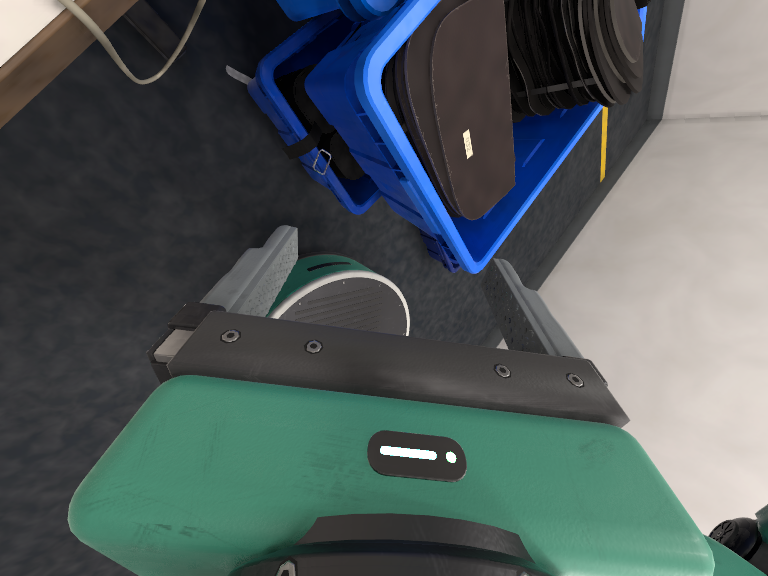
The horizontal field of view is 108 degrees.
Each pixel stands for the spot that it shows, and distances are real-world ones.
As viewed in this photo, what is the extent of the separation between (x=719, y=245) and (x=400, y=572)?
261.4 centimetres

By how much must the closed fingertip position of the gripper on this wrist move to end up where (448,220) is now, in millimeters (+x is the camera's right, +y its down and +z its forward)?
(93, -85, 264)

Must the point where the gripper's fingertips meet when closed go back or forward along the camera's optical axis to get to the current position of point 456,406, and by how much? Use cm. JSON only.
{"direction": "back", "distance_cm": 9.8}

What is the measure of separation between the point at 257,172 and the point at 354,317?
503mm

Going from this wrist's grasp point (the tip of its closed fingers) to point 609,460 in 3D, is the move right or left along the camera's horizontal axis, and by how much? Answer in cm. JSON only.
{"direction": "right", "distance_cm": 4.1}

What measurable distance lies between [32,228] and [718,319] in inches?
107.53

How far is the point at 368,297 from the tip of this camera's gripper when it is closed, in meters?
0.708

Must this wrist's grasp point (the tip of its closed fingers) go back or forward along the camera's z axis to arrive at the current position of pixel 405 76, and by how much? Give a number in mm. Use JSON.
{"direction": "forward", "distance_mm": 167}

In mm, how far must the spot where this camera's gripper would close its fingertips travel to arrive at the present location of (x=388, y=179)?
410

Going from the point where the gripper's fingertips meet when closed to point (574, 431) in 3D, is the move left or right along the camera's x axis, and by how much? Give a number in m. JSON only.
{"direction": "right", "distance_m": 0.037}

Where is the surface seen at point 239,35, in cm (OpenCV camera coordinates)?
(-34.4, -60.1, 66.7)

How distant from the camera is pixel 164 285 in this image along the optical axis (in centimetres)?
76.7

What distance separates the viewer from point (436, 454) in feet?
0.176

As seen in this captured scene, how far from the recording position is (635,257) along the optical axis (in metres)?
1.882

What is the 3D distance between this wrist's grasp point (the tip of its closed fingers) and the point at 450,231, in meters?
0.303

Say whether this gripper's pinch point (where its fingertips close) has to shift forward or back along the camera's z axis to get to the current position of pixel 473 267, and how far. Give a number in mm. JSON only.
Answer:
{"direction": "forward", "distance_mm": 355}

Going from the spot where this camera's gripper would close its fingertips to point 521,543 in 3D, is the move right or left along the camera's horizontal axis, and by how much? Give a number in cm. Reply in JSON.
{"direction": "right", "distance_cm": 1.6}

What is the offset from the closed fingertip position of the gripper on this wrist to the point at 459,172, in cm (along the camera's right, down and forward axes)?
(11.1, -16.1, 26.9)

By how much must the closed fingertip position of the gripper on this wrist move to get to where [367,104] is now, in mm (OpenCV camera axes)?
(-23, -176, 132)

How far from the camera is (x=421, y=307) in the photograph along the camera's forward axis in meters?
1.493
